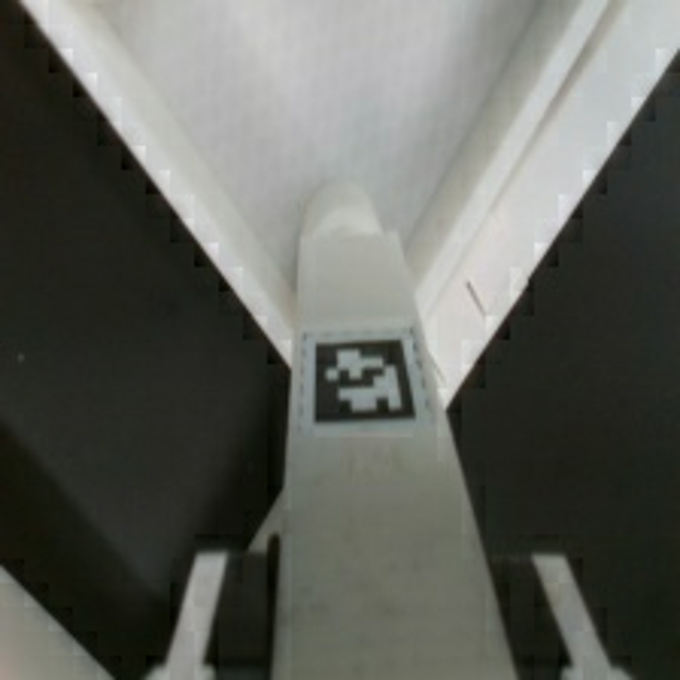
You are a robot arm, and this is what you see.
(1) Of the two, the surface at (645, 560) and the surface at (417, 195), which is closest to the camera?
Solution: The surface at (417, 195)
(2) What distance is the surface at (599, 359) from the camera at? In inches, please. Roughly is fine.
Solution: 8 in
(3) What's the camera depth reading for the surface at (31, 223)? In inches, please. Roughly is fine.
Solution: 7 in
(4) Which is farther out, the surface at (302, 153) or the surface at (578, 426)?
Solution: The surface at (578, 426)
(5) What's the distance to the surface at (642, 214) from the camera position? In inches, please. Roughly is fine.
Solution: 8 in
